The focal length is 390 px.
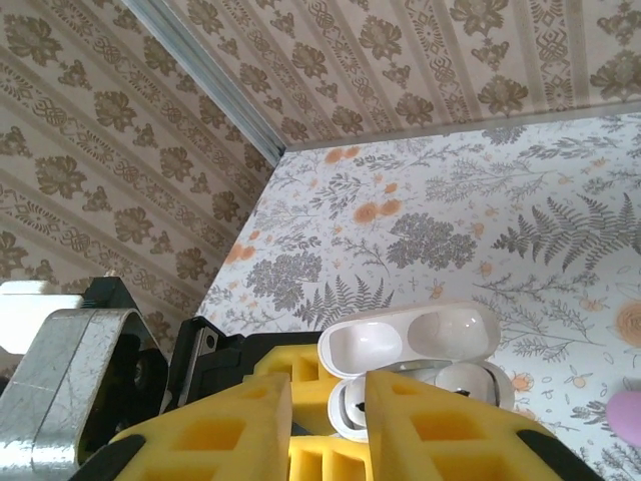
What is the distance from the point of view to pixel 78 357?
3.88 inches

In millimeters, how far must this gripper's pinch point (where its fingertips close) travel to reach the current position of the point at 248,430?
31

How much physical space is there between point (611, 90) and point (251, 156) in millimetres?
652

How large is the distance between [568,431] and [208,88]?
77.6 cm

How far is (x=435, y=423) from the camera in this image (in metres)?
0.07

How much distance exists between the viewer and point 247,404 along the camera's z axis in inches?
2.90

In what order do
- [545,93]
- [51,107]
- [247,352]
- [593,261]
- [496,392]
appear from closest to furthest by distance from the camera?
[496,392], [247,352], [593,261], [545,93], [51,107]

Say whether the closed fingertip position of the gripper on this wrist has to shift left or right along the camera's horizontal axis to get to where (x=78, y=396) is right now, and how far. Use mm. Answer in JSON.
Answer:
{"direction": "left", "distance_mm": 59}

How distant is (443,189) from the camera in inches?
21.99

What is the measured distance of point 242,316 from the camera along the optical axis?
638mm

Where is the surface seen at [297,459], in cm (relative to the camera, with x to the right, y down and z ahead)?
(-0.8, 7.2, 12.8)

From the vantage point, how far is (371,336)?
5.20 inches

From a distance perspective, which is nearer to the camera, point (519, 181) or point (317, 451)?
point (317, 451)

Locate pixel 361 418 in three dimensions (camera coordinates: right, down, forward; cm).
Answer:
(1.3, 5.9, 13.0)

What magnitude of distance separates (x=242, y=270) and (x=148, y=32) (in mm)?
452

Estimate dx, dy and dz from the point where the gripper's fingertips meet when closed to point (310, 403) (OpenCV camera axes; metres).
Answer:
(-0.006, 0.023, 0.048)

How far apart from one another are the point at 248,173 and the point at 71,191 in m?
0.36

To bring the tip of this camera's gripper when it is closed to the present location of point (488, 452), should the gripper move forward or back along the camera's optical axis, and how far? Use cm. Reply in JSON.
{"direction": "back", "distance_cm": 3.5}

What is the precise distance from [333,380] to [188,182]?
694mm

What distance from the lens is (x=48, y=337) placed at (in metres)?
0.10

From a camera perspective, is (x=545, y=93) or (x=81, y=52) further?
(x=81, y=52)

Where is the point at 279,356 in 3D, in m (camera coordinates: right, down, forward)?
(-0.017, 0.046, 0.154)

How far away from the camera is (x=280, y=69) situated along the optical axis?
705 mm

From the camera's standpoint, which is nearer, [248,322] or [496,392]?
[496,392]

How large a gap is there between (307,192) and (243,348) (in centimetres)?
58.3

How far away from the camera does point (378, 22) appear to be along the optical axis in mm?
548

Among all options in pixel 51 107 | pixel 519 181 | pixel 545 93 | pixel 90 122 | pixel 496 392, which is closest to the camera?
pixel 496 392
